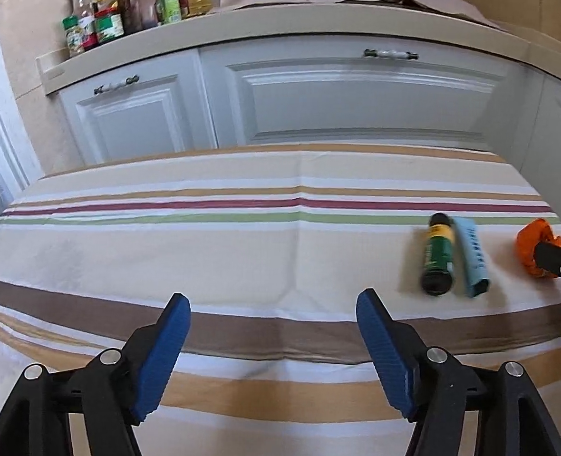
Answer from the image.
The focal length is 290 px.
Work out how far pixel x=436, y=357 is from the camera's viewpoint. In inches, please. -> 2.9 in
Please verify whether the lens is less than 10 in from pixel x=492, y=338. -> Yes
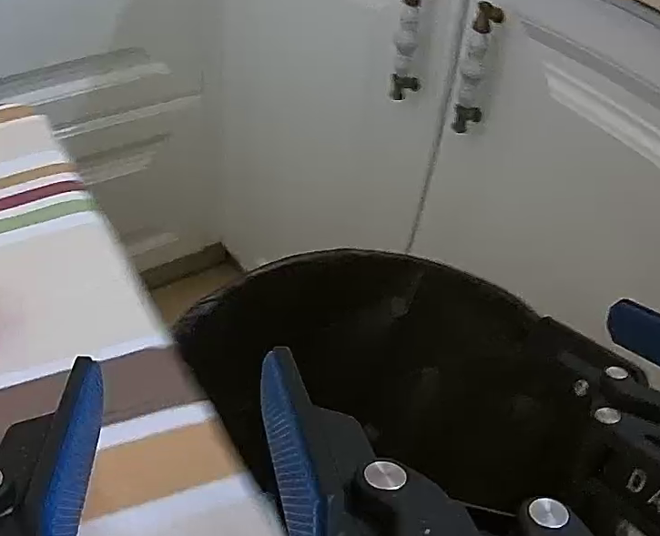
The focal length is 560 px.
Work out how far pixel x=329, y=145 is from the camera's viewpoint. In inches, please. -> 26.2 in
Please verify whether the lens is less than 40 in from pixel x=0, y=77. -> Yes
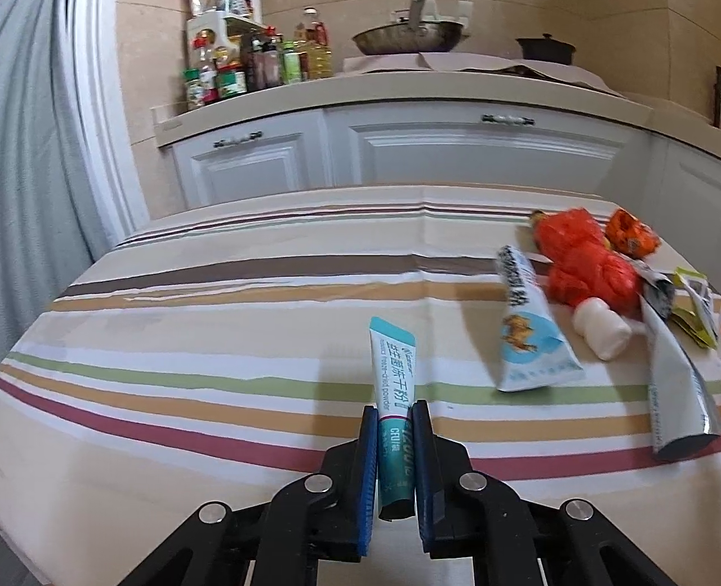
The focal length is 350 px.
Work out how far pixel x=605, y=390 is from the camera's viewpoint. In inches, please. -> 5.6 in
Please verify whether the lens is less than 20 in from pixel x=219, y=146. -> No
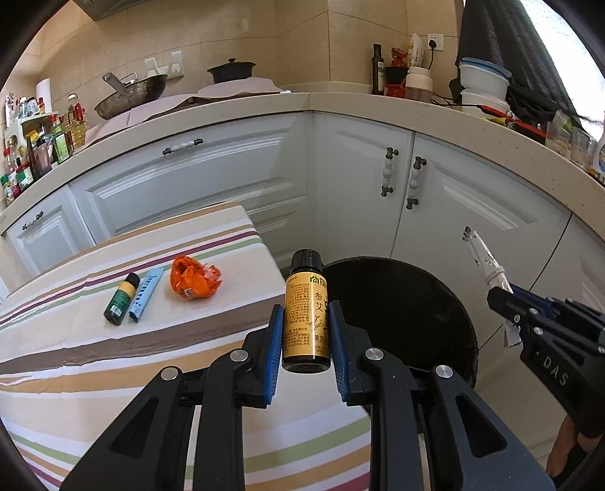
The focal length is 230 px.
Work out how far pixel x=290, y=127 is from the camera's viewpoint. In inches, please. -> 26.1 in
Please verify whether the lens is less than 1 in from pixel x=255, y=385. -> No
